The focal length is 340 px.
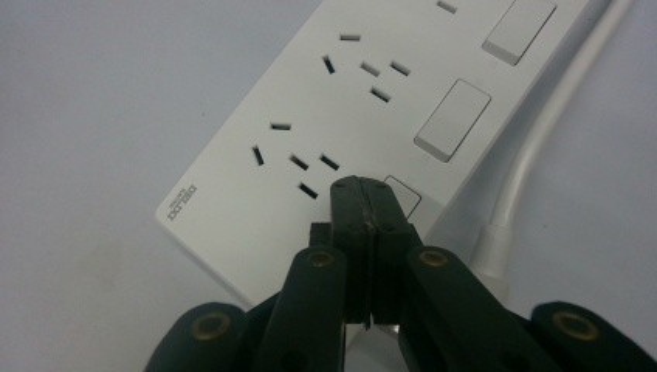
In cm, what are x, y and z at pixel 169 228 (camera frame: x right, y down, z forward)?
(-5.8, 1.6, 12.4)

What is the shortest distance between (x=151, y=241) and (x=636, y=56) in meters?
0.22

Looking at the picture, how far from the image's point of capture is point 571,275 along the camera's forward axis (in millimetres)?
127

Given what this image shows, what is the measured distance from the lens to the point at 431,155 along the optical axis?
4.61 inches

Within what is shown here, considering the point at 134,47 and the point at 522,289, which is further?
the point at 134,47

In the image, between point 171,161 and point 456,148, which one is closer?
point 456,148

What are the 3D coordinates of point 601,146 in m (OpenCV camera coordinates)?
(0.110, -0.016, 0.135)

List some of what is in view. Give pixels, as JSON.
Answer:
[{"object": "white cable", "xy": [535, 146]}]

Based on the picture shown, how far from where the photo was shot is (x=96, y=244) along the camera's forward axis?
0.501 feet

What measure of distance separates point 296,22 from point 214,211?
10.1cm

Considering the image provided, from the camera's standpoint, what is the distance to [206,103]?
161mm

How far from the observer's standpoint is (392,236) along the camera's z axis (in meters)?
0.07

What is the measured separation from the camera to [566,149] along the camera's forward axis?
5.36 inches

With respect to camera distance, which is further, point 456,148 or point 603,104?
point 603,104

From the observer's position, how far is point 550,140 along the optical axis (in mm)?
138

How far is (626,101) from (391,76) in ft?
0.33

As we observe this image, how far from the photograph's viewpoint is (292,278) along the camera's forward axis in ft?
0.21

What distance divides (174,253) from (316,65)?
0.10m
